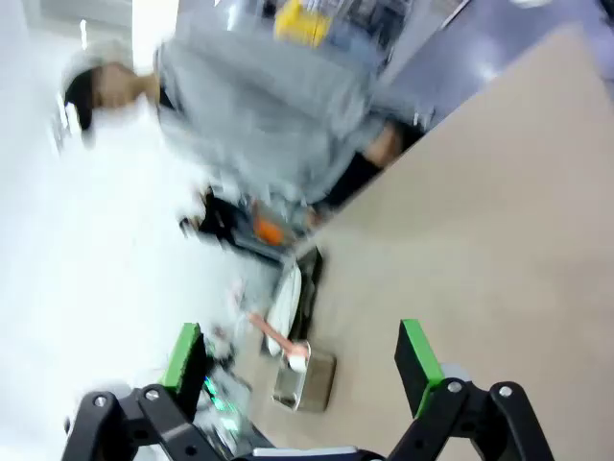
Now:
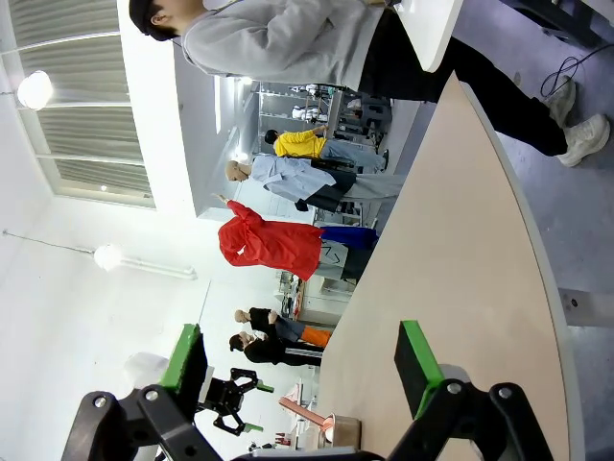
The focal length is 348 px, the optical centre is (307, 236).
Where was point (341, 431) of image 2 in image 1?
[314, 368]
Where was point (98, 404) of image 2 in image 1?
on the gripper
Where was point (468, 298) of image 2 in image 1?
[541, 278]
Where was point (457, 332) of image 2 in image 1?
[513, 312]
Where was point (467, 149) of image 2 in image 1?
[570, 109]
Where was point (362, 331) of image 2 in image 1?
[352, 256]
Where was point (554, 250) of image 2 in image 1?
hidden
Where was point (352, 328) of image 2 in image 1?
[337, 248]
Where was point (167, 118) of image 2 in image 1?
out of view
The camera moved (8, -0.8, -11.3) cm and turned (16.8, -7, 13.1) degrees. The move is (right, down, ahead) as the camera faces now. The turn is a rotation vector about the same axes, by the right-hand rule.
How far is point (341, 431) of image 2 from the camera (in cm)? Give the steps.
Match in image 1: (314, 368)
Lens distortion: too large to triangulate
Depth by eye ≈ 58.1 cm
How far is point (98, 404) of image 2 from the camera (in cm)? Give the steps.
Match in image 1: it moves with the camera, so can't triangulate
Depth by eye ≈ 8.2 cm
